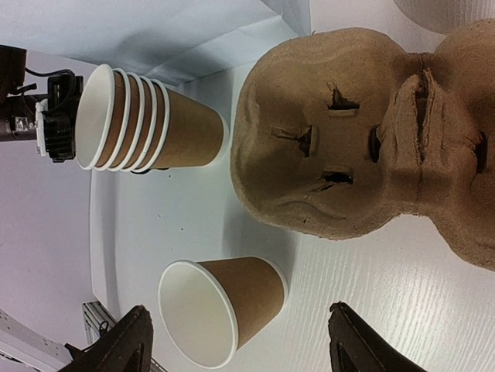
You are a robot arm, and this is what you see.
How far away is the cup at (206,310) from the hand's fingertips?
4.6 inches.
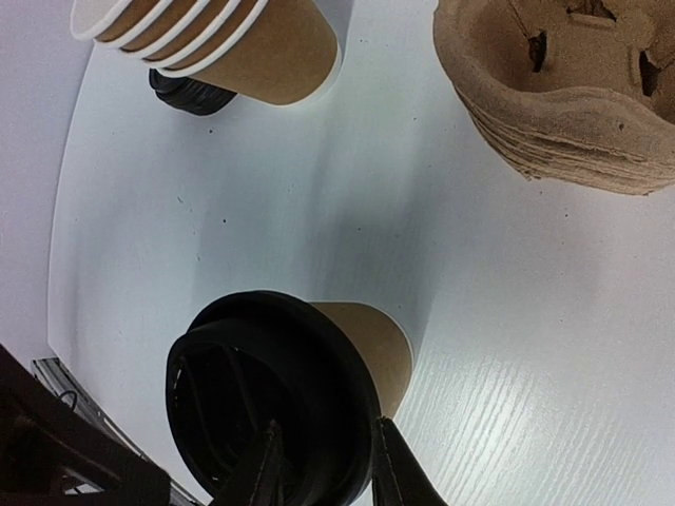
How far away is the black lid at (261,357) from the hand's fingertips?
1.2 inches.
